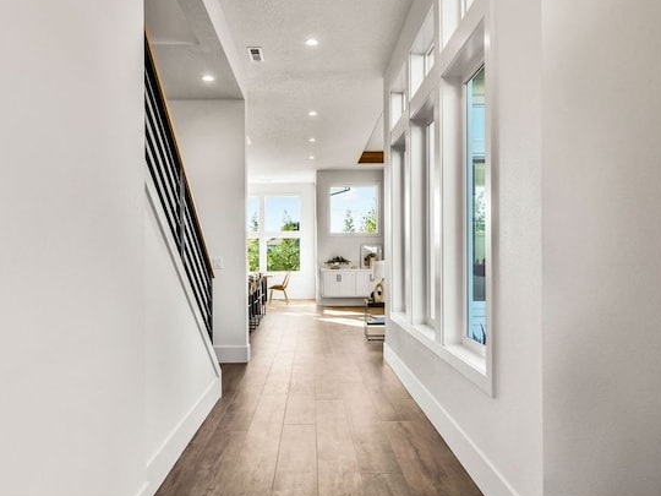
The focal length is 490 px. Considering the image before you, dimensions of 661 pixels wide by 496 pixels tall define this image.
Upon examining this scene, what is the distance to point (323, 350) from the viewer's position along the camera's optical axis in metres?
5.64

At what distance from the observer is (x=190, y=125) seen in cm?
509

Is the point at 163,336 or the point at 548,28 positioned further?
the point at 163,336

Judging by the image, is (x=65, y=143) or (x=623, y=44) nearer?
(x=65, y=143)

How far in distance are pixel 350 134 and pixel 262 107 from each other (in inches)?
75.2

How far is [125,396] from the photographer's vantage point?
173 centimetres

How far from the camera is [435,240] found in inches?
125

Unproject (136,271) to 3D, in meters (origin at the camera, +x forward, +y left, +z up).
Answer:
(1.85, 0.74, -0.09)

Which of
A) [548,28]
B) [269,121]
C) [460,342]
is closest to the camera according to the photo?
[548,28]

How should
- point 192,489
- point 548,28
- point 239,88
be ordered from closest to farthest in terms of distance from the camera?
point 548,28, point 192,489, point 239,88

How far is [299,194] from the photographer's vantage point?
12.7 m

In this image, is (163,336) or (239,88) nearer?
(163,336)

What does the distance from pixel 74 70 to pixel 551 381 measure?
1778 mm

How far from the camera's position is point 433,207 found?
317 cm

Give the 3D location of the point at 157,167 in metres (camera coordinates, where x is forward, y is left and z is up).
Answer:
(2.60, 0.93, 0.44)

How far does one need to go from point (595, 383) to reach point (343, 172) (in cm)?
957

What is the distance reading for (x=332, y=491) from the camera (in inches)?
88.0

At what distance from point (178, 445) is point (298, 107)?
4.48 meters

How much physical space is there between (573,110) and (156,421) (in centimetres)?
218

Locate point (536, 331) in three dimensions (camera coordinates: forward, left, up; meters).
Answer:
(1.70, -0.71, -0.29)

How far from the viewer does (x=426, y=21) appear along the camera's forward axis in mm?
3227

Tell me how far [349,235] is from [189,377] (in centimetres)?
834

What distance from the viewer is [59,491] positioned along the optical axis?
128cm
